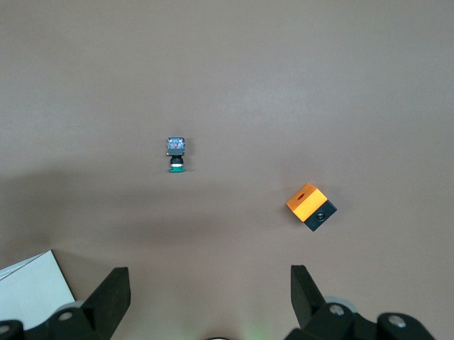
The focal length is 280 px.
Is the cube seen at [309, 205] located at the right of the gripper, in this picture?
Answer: yes
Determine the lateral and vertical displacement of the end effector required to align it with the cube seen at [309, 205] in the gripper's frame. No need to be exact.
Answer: right by 18 cm; down by 6 cm
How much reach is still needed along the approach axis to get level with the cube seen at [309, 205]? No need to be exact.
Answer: approx. 41 cm
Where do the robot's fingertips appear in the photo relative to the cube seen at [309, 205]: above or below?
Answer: below
